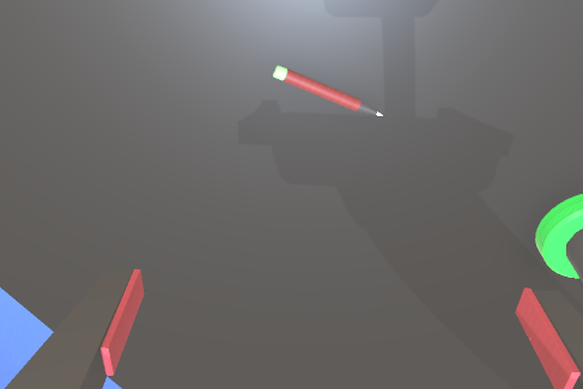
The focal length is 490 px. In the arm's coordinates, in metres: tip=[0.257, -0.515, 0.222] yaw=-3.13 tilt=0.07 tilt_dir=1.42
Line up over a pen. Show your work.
Pen: pixel (322, 90)
Spot straight below the gripper: (314, 1)
Gap right in the picture ≈ 0.011 m
Gap up in the picture ≈ -0.064 m
Picture right, in the arm's axes = (cos(yaw), sin(yaw)) = (cos(-3.13), sin(-3.13)) = (-1.000, -0.012)
Picture up, in the arm's axes = (-sin(yaw), cos(yaw)) = (0.012, -1.000)
Move = gap right * picture right + gap up * picture up = 0.011 * (-1.000, -0.012) + (-0.064) * (0.012, -1.000) = (-0.012, 0.064) m
Goal = tip + move = (0.257, -0.515) + (-0.012, 0.064) = (0.245, -0.451) m
Length of the move = sqrt((-0.012)^2 + 0.064^2) = 0.065 m
Lined up before moving (within 0.02 m)? 0.065 >= 0.02, so no
